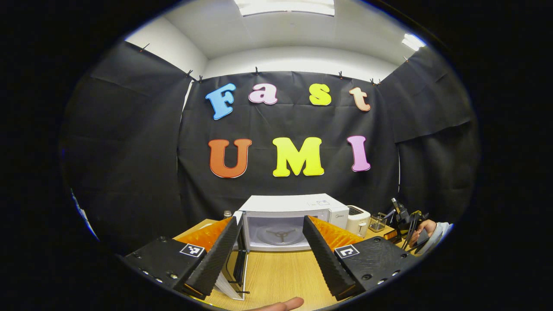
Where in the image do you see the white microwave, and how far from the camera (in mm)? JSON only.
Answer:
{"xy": [298, 205], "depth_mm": 478}

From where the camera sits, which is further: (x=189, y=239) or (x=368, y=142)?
(x=368, y=142)

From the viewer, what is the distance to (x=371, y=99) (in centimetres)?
90.1

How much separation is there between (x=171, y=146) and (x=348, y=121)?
1.267 m

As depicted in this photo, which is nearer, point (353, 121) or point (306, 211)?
point (306, 211)

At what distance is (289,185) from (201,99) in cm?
99.0

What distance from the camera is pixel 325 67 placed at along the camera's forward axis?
3.309 feet

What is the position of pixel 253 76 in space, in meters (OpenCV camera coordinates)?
(-0.181, -0.785, 0.980)

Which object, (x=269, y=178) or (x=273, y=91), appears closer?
(x=269, y=178)

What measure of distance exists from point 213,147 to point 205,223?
0.557 metres

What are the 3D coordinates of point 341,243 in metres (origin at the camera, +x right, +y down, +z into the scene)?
(0.053, 0.076, 0.078)

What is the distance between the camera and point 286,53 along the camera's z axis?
1156 mm

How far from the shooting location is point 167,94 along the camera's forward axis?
0.658m

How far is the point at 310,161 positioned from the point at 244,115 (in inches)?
23.13

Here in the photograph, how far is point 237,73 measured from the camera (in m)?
1.030

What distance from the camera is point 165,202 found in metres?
0.624

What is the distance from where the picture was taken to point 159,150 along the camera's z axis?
2.096 ft

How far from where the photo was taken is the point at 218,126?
35.46 inches
